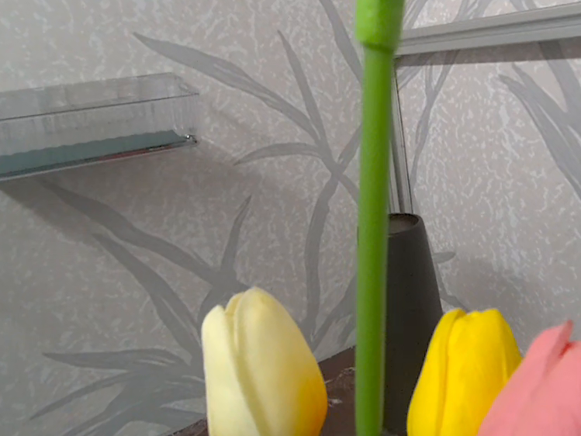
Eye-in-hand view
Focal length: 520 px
Q: Please report the distance between the lens and the point at [158, 420].
A: 312.5 cm
B: 76.5 cm
C: 37.9 cm
D: 154.7 cm
A: B
Q: Give the depth of the point at [461, 371] relative to the camera.
A: 14.4 cm
B: 107.8 cm
C: 28.2 cm
D: 55.1 cm
A: A
Q: Is the separation between the point at [556, 399] and the camera under 5.9 cm?
A: Yes
B: No
A: B
Q: At what distance from the camera does the point at [19, 12] appear?
A: 91.3 cm
B: 41.1 cm
C: 61.3 cm
A: C
Q: What's the straight distance from the point at [19, 12] over to the point at [132, 227]?
A: 58.2 cm
B: 26.5 cm
A: B
Q: Distance between the point at [158, 420] and the point at [22, 254] please
A: 27.4 cm
B: 110.0 cm
C: 54.9 cm
A: A
